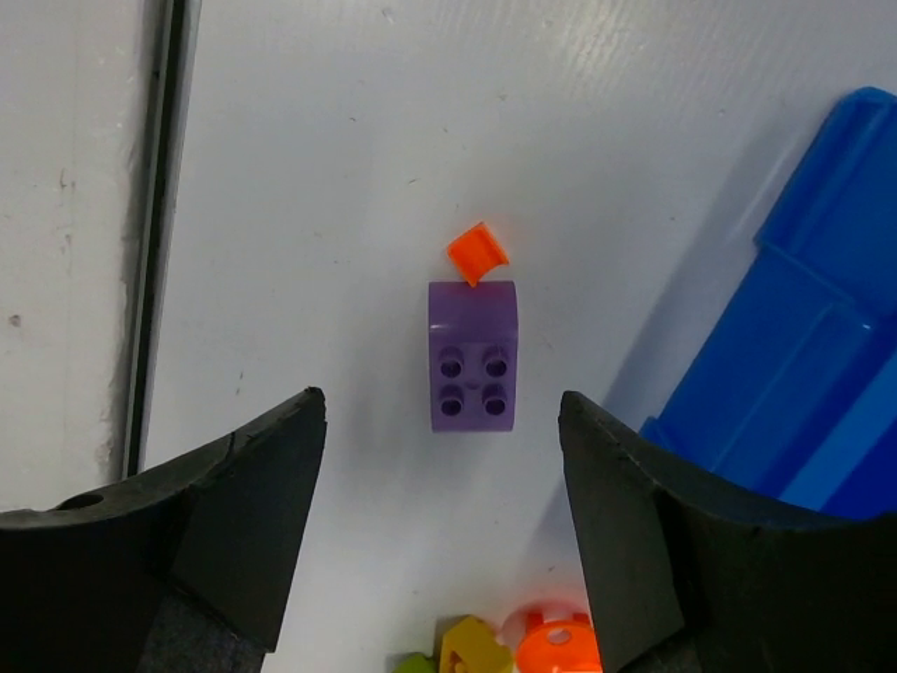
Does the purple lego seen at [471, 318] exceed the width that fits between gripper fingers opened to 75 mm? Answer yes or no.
No.
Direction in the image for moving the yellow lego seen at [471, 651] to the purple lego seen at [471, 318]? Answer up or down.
up
